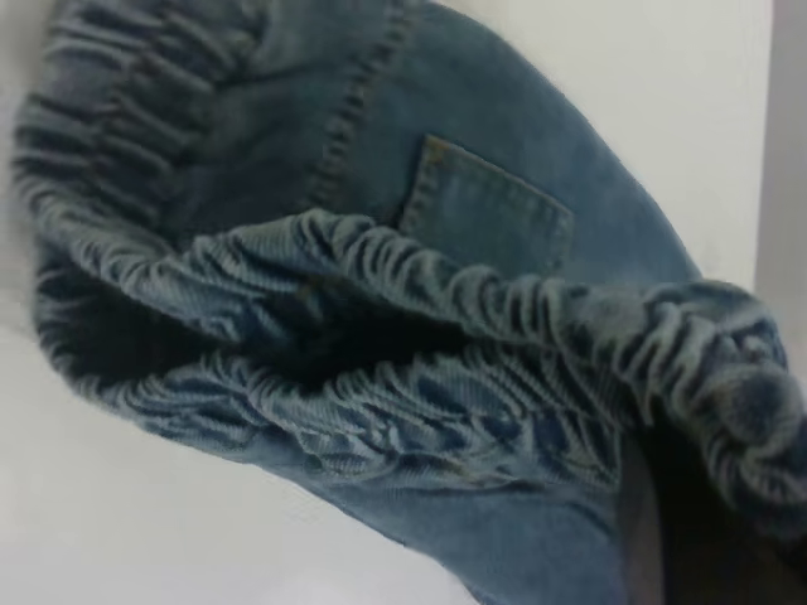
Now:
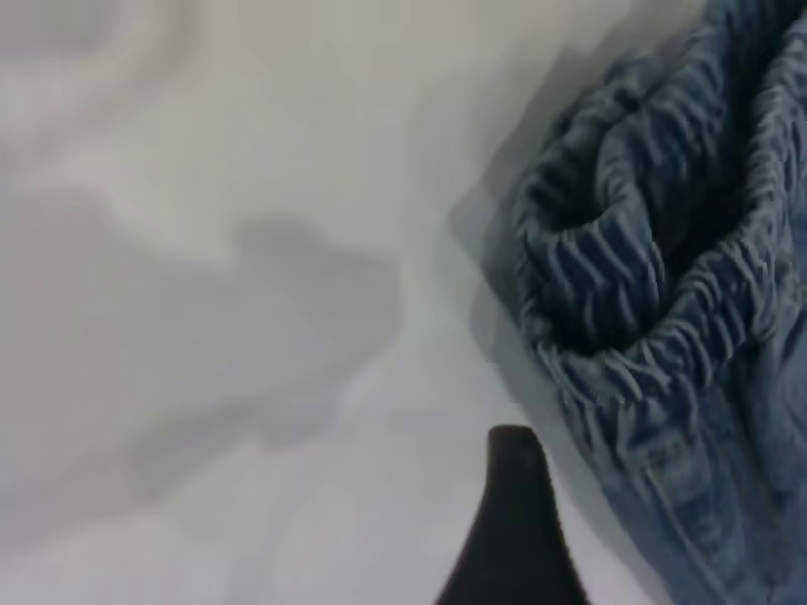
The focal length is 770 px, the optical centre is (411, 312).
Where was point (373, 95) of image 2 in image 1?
out of view
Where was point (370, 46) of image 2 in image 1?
out of view
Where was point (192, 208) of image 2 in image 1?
out of view
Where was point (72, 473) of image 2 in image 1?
out of view
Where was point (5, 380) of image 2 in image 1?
out of view
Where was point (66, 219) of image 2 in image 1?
out of view
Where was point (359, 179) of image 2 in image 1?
out of view
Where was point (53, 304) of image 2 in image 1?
out of view
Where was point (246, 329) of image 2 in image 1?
out of view
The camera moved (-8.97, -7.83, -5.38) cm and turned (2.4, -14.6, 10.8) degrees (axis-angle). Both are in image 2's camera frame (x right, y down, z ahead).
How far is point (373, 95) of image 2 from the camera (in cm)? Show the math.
Same point in image 1: out of view, so can't triangulate
Depth ≈ 20.2 cm
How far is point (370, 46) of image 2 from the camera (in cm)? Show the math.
Same point in image 1: out of view, so can't triangulate
Depth ≈ 19.9 cm
